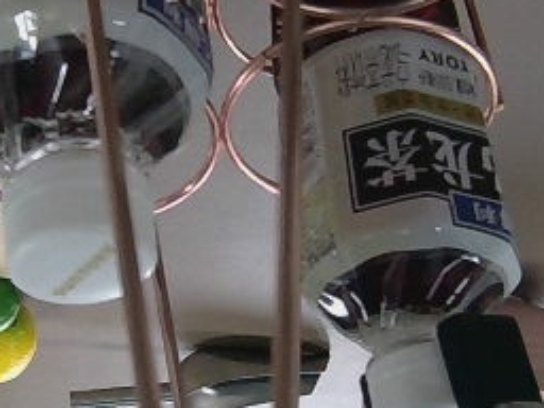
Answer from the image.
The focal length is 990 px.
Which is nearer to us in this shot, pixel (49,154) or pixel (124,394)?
pixel (49,154)

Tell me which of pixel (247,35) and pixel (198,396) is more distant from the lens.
pixel (198,396)

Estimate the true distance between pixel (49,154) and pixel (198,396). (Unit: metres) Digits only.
0.670

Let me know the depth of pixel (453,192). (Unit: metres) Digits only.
0.272

